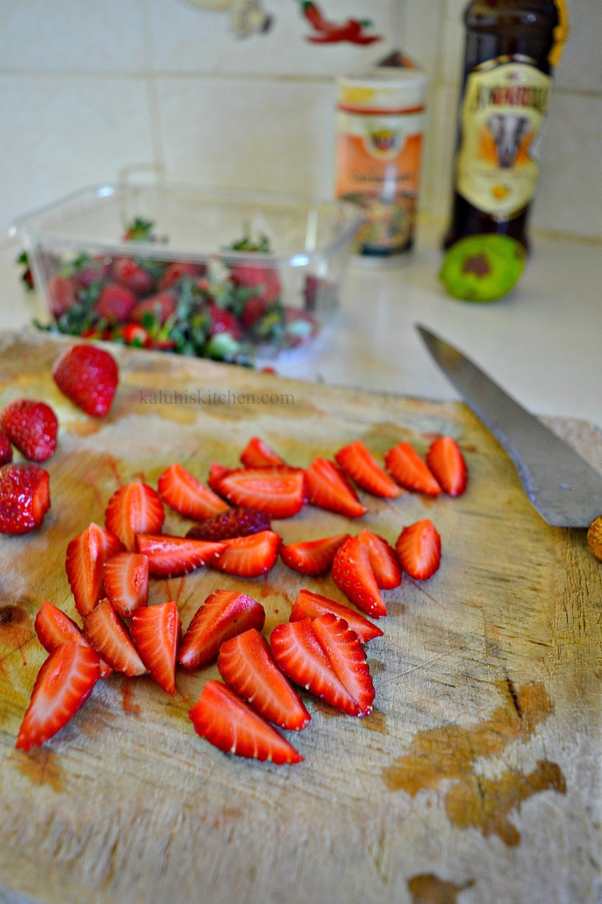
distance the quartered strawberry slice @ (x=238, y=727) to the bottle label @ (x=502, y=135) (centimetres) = 40.1
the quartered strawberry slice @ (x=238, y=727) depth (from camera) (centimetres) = 33.5
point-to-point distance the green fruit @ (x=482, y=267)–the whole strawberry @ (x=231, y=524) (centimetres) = 28.2
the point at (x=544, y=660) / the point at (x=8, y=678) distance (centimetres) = 18.5
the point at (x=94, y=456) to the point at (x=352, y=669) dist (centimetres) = 15.9
